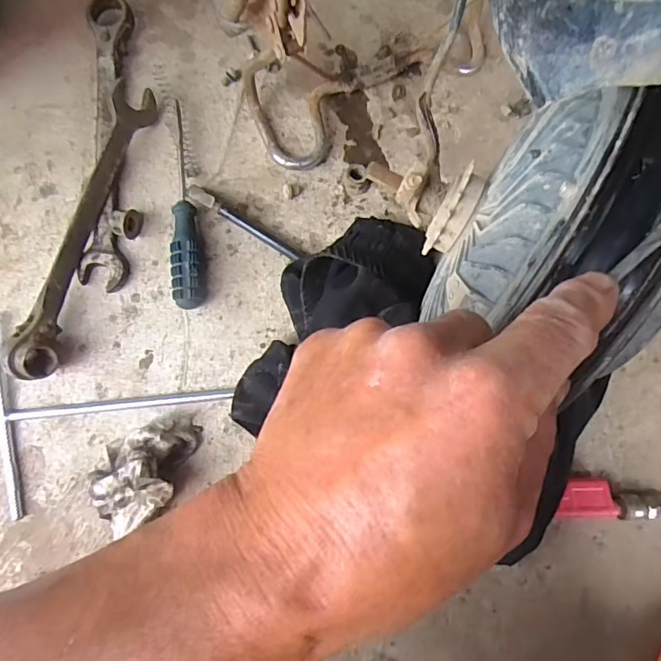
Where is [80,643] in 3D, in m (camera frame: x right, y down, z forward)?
(-0.067, 0.083, 0.132)

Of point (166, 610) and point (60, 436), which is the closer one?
point (166, 610)

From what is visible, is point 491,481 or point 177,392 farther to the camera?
point 177,392

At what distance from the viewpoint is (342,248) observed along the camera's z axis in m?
0.40

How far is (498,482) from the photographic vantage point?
0.13 meters

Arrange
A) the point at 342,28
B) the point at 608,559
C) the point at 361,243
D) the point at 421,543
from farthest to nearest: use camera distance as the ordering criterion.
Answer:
the point at 342,28 → the point at 608,559 → the point at 361,243 → the point at 421,543

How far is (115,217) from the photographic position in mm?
448

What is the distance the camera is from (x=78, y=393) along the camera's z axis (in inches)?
17.95

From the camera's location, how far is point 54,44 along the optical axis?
490 mm

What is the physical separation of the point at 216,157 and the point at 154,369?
21.2 centimetres

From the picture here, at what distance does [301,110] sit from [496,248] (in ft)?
1.03

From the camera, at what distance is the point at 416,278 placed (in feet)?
1.33

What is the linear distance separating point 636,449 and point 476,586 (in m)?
0.20

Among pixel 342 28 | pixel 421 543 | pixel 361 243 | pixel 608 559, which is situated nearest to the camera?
pixel 421 543

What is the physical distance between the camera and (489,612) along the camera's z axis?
1.468 feet

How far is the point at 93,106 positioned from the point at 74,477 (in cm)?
35.3

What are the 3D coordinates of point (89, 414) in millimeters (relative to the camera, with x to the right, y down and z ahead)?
(-222, 77, 456)

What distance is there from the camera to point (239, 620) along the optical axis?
131mm

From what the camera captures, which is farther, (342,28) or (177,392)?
(342,28)

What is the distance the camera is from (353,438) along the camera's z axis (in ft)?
0.46

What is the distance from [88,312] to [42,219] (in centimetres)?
10.2

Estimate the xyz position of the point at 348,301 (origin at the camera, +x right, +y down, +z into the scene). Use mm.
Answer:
(14, -23, 381)

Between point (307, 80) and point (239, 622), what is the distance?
0.49 metres
